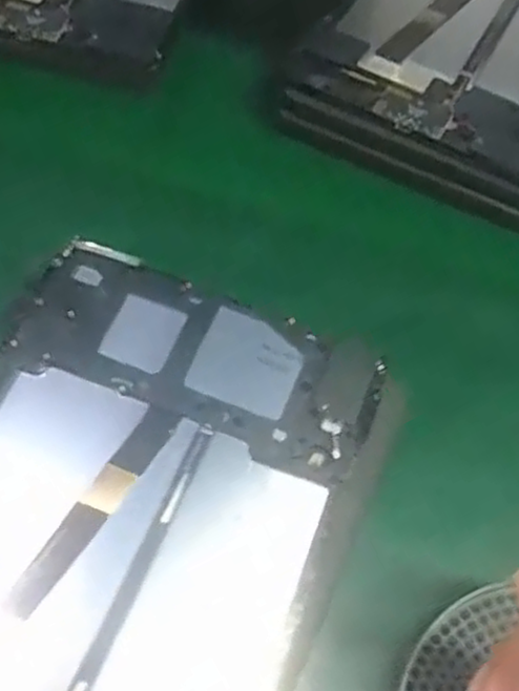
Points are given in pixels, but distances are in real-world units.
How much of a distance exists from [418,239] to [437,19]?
137 mm

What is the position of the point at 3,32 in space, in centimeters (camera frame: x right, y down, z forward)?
(-13.9, -16.9, 42.8)

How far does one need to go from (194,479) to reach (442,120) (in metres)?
0.228

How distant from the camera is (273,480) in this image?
0.960ft

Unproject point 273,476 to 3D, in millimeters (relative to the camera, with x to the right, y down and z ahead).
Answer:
(5, 50, 293)

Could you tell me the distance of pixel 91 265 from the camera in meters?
0.336

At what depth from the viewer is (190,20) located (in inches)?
17.55

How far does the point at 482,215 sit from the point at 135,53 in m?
0.201

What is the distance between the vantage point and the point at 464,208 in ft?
1.300

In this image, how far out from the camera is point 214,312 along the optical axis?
329 millimetres

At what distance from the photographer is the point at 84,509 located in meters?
0.283

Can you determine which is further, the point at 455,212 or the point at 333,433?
the point at 455,212

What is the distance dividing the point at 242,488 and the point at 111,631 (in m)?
0.070

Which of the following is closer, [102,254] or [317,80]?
[102,254]

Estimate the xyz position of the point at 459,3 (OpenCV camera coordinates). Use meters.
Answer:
(0.110, -0.188, 0.447)

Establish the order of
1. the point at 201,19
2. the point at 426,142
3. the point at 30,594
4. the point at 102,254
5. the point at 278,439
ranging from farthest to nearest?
the point at 201,19
the point at 426,142
the point at 102,254
the point at 278,439
the point at 30,594

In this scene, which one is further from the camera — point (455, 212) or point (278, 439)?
point (455, 212)

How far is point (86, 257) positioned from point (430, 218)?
17.2 cm

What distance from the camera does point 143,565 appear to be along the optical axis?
0.273 metres

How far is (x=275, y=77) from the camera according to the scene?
410mm

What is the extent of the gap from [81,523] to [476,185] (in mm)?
251

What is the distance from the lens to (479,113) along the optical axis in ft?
1.322

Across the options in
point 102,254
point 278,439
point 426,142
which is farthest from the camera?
point 426,142
